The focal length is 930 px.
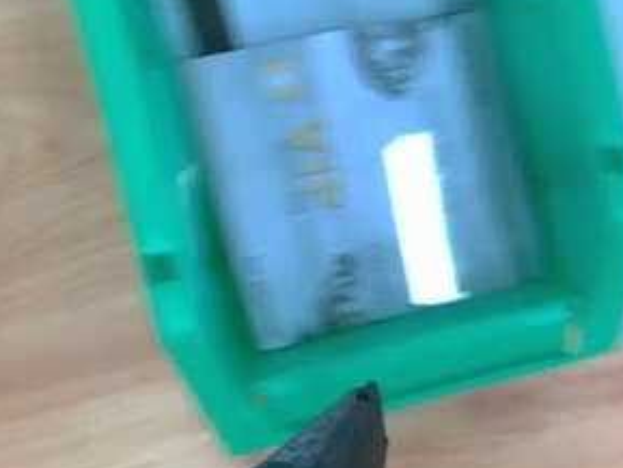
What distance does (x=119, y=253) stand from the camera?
306 mm

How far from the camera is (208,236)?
27.6 cm

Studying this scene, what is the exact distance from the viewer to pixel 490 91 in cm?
28.7

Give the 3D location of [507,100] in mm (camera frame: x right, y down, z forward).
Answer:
(61, -42, 287)

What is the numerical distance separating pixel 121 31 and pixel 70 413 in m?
0.130

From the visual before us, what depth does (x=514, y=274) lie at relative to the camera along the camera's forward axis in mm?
288

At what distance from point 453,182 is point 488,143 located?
0.016 meters

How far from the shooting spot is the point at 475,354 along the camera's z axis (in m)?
0.263

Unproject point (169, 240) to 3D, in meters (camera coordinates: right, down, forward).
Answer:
(-0.031, 0.002, 0.227)

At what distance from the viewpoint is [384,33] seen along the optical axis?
284 mm

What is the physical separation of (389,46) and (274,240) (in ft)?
0.219

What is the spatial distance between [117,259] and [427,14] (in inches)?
4.74

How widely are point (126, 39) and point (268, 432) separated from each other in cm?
11.0

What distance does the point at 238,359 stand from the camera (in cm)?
26.2

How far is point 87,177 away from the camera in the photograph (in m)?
0.307

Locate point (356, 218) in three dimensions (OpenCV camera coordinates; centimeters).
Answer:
(1.5, -0.4, 28.6)

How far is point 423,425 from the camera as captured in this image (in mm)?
304
